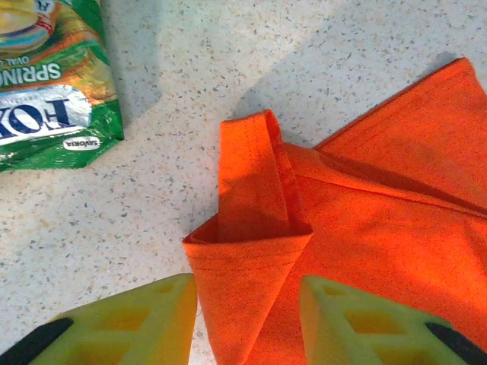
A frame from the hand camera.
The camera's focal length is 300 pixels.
Operator: Aligning with the snack packet. Lateral correction? Vertical correction? Round it.
Robot: Centering the claw on the snack packet means moving it 0.13 metres left and 0.02 metres up.
Operator: Give the straight-line distance between the orange t-shirt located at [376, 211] and the tool tip. Round it.
Robot: The distance separating the orange t-shirt from the fingertips is 0.15 metres.
Operator: How much reach is still needed along the approach axis to get level with the snack packet? Round it.
Robot: The along-axis distance from the fingertips to the snack packet works out to 0.13 metres.
